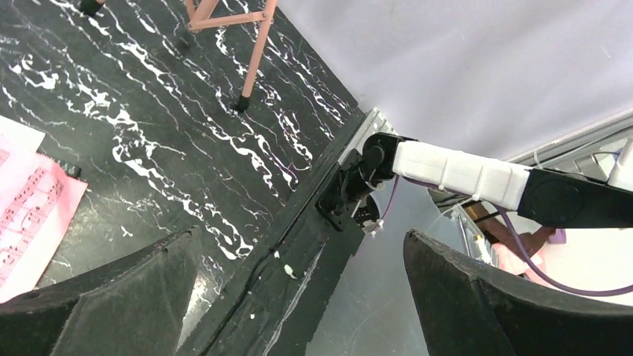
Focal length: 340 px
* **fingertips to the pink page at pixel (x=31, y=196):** 30.8 cm
